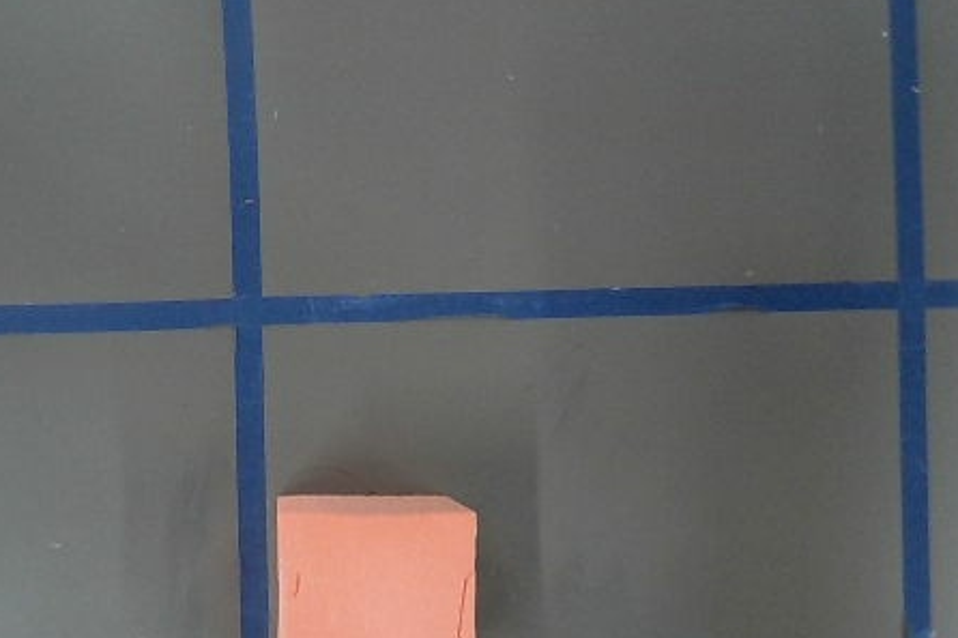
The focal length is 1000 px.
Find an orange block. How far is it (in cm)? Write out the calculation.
Location: (374, 613)
Edges: (278, 611), (475, 611)
Apparent size = 475 - 278 = 197 px
Actual size ≈ 5.7 cm
Distance = focal length · actual size / apparent size = 1000 · 5.7 / 197 = 28.9 cm
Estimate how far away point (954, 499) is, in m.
0.353
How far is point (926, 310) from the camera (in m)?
0.350
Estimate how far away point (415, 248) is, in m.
0.343
